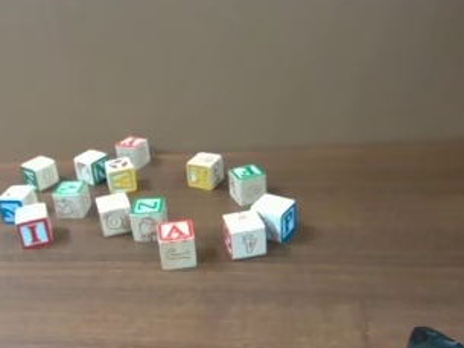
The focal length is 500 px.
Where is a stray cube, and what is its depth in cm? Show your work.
Location: (111, 202)
Opposite edges: (110, 194), (119, 233)
Size in pixels = √((119 − 110)² + (233 − 194)²) = 40 px
Actual size ≈ 3.9 cm
Depth = focal length × actual size ÷ size in pixels = 500 × 3.9 ÷ 40 = 48.8 cm
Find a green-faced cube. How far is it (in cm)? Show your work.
Location: (148, 210)
Opposite edges: (148, 198), (148, 240)
Size in pixels = 240 − 198 = 42 px
Actual size ≈ 4.0 cm
Depth = focal length × actual size ÷ size in pixels = 500 × 4.0 ÷ 42 = 47.6 cm
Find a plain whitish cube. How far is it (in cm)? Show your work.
Location: (247, 240)
Opposite edges: (243, 211), (246, 257)
Size in pixels = √((246 − 243)² + (257 − 211)²) = 46 px
Actual size ≈ 3.9 cm
Depth = focal length × actual size ÷ size in pixels = 500 × 3.9 ÷ 46 = 42.4 cm
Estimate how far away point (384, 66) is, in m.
0.56
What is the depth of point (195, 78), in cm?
59.8
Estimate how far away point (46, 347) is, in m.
0.36
